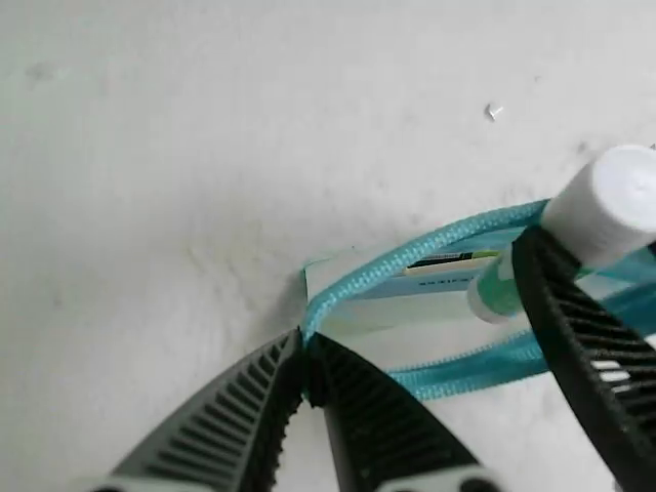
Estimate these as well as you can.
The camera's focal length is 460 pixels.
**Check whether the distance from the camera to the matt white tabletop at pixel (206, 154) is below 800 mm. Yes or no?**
yes

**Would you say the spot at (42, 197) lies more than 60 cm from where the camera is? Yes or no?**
no

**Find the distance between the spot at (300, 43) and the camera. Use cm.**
32.2 cm or so.

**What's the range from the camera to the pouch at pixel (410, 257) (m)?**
The camera is 0.139 m from the pouch at pixel (410, 257).

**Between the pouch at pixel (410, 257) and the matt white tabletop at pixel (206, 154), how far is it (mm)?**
Roughly 211 mm in a straight line.

